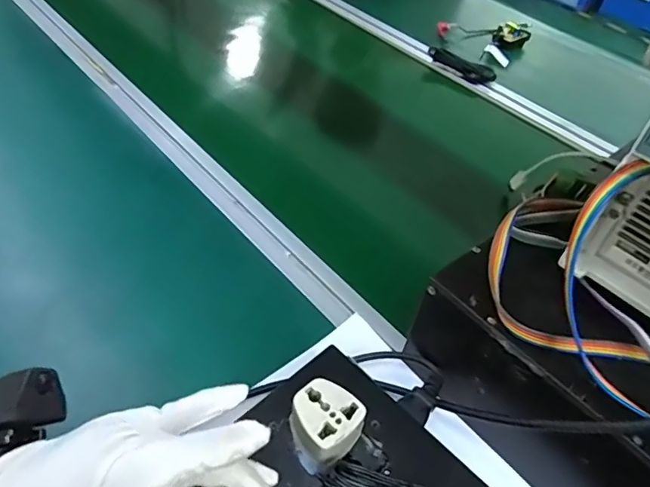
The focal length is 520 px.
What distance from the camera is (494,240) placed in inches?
14.29

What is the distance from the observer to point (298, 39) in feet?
4.47

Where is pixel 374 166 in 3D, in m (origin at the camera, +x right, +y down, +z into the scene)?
(0.128, -0.197, 1.327)

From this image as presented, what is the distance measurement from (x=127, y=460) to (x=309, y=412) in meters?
0.11

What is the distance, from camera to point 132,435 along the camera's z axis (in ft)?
0.74

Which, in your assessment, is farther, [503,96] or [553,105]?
[553,105]

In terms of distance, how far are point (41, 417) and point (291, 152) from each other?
3.956 feet

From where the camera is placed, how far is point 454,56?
0.79 m

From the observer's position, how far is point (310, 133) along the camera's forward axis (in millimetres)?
1392

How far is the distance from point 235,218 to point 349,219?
31.70 inches

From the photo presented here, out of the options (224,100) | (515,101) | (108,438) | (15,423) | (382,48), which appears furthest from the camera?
(224,100)

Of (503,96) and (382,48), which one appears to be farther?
(382,48)

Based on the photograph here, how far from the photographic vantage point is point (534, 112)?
755mm

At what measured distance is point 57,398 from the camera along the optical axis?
0.27 m

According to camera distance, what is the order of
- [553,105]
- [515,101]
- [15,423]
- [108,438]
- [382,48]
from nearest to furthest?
[108,438] < [15,423] < [515,101] < [553,105] < [382,48]

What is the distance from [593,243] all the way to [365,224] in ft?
3.24

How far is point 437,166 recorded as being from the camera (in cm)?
125.5

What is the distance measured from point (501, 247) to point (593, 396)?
0.359 ft

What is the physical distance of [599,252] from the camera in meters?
0.35

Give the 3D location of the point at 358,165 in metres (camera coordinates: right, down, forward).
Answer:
(0.088, -0.203, 1.340)

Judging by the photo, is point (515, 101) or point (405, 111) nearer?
point (515, 101)

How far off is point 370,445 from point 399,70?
1.08 metres

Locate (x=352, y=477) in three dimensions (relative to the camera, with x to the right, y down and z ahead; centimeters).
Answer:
(1.5, 12.7, 28.0)
